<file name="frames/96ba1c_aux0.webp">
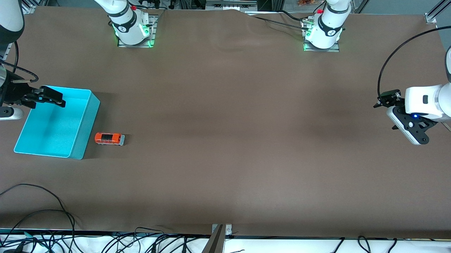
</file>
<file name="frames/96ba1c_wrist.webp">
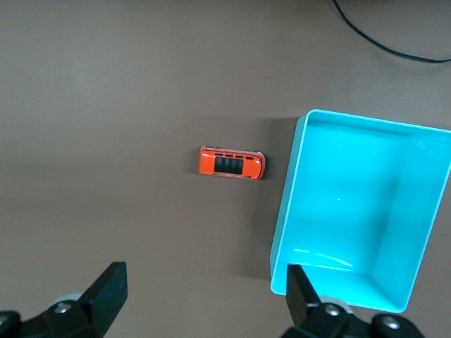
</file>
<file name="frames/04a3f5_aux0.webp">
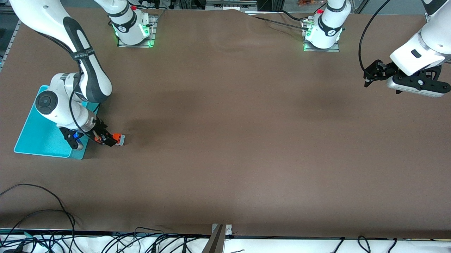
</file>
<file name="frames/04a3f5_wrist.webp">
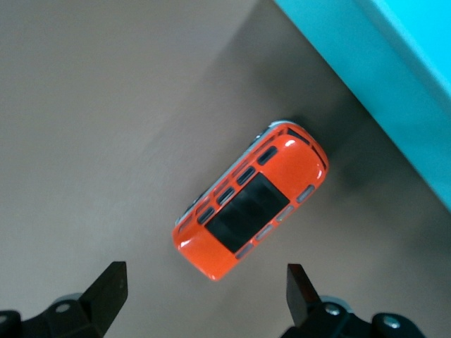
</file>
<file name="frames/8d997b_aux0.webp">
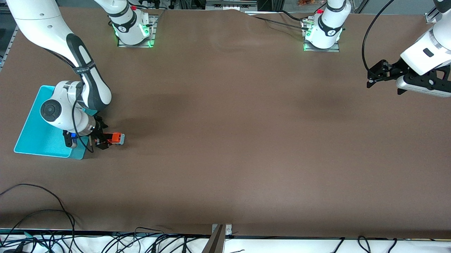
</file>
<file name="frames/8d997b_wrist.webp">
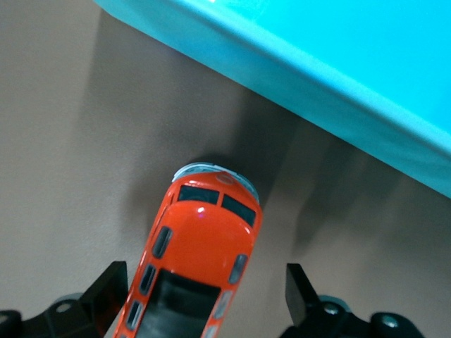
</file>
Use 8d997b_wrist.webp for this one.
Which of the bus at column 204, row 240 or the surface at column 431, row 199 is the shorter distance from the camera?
The bus at column 204, row 240.
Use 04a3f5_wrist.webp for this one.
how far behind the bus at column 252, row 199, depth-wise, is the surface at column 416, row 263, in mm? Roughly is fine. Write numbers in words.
Fifty-seven millimetres.
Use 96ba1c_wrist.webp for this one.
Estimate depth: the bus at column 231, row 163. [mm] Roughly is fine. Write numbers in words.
Four hundred eighty-five millimetres.
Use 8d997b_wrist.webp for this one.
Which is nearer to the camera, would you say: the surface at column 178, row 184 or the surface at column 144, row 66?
The surface at column 178, row 184.
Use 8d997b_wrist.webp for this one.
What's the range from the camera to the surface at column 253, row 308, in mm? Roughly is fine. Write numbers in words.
One hundred seventy-seven millimetres.
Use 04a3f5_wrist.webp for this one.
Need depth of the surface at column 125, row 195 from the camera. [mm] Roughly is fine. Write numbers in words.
Two hundred thirty millimetres.
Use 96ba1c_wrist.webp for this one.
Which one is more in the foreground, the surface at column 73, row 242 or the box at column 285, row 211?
The box at column 285, row 211.
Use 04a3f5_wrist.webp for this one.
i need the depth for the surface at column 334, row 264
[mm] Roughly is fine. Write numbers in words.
Two hundred thirty-one millimetres.
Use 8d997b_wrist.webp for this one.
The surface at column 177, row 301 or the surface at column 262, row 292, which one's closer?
The surface at column 177, row 301.
